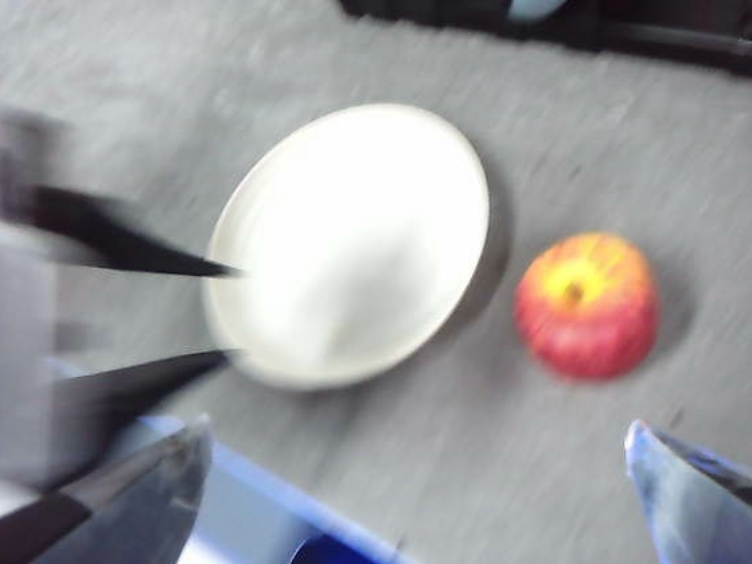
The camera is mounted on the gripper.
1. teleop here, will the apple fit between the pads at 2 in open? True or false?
False
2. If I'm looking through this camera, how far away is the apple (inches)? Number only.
11.4
